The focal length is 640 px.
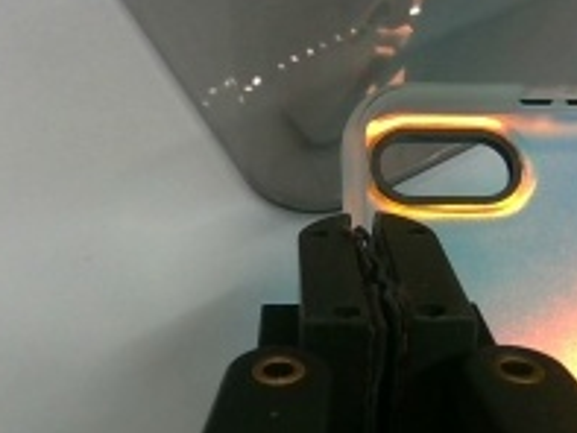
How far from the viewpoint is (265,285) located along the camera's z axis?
154 millimetres

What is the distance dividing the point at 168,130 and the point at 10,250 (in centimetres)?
5.2

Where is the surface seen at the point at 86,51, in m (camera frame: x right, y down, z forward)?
(-0.061, -0.050, 0.196)

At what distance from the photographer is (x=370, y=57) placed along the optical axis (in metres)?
0.195

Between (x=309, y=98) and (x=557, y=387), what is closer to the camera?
(x=557, y=387)

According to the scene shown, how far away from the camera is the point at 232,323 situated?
14.8 centimetres

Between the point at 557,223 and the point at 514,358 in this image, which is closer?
the point at 514,358

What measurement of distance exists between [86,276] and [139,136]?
4.4 centimetres

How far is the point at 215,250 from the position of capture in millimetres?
159

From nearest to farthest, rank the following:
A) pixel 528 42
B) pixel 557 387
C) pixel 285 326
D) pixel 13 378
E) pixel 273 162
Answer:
1. pixel 557 387
2. pixel 285 326
3. pixel 13 378
4. pixel 273 162
5. pixel 528 42

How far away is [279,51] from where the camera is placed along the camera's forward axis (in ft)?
0.644

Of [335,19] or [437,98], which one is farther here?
[335,19]

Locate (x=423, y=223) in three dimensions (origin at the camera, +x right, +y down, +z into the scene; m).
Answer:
(0.022, 0.001, 0.102)

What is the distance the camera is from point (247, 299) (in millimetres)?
151

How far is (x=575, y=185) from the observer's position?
0.332 ft

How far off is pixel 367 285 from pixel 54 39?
0.499ft

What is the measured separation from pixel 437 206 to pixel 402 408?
0.123ft

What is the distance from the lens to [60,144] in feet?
0.580

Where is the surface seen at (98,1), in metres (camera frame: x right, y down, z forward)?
(-0.061, -0.069, 0.208)

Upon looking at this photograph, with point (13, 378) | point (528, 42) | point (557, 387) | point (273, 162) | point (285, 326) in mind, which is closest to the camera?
point (557, 387)

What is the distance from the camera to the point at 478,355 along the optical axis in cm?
7.2

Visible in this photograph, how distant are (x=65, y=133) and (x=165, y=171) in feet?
0.104

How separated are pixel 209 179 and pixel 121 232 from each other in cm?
2.7
